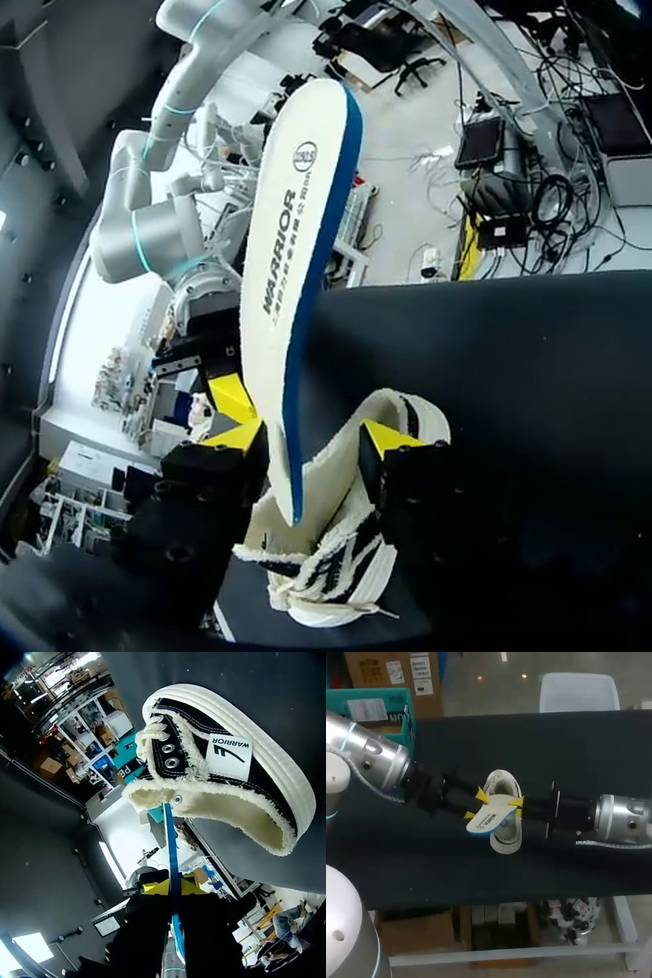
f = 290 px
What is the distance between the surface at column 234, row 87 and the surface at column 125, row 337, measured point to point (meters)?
4.73m.
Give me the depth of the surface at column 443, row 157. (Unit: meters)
1.43m.
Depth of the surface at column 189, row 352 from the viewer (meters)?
0.22m.
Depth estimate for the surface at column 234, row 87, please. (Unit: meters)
3.69m.
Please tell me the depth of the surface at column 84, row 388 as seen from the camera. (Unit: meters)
3.16m.
